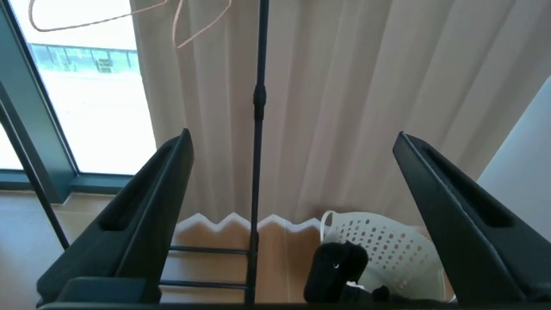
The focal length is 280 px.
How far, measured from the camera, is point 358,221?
1.134 m

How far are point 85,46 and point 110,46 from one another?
10.3cm

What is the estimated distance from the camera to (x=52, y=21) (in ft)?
3.473

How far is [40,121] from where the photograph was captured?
4.139ft

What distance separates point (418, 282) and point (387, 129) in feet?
1.922

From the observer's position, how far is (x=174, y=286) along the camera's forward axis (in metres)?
1.137

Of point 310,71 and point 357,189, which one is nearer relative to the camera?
point 310,71

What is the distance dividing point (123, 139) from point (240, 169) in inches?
25.44

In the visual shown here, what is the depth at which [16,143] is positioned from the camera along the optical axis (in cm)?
112.7

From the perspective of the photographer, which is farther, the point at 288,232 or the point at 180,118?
the point at 288,232

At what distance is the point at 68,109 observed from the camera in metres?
1.298

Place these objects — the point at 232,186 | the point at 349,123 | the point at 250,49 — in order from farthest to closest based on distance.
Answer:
the point at 232,186, the point at 349,123, the point at 250,49

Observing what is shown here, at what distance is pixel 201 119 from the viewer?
104.5 centimetres

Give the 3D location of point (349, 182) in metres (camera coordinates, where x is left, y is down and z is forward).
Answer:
(-0.325, 0.113, 1.241)

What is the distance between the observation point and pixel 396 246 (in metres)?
1.134

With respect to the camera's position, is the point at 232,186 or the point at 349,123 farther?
the point at 232,186

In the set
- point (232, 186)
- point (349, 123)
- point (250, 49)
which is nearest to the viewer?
point (250, 49)

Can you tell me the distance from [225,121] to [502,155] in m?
1.139

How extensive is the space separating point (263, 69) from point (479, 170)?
43.06 inches

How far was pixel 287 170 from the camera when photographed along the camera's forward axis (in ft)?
4.106

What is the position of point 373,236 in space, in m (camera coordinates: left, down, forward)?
(-0.407, 0.333, 1.167)

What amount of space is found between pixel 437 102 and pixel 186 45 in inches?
35.91

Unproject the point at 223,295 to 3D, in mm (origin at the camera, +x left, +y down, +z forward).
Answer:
(210, 562, 1128)
